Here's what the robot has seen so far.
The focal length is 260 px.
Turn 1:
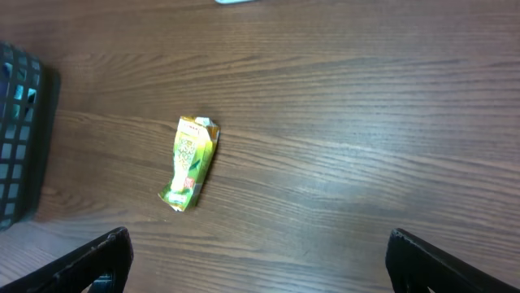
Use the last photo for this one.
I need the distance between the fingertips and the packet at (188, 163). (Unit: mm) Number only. 300
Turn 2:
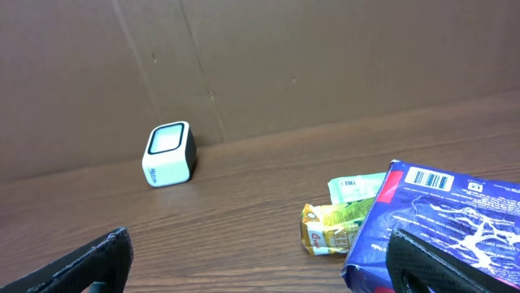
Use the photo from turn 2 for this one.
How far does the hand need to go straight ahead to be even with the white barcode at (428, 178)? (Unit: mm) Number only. 116
